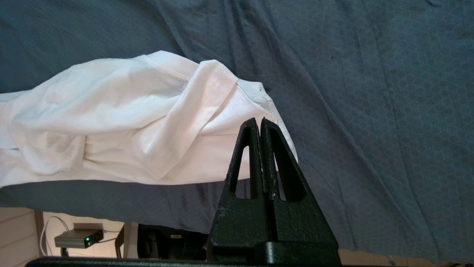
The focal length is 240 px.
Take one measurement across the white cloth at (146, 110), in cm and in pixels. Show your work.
Real size ≈ 18.3 cm
Opposite edges: (146, 55), (148, 183)
Apparent size = √((148 - 146)² + (183 - 55)²) = 128 px
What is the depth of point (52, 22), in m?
0.414
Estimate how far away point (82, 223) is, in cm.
120.3
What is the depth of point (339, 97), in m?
0.266
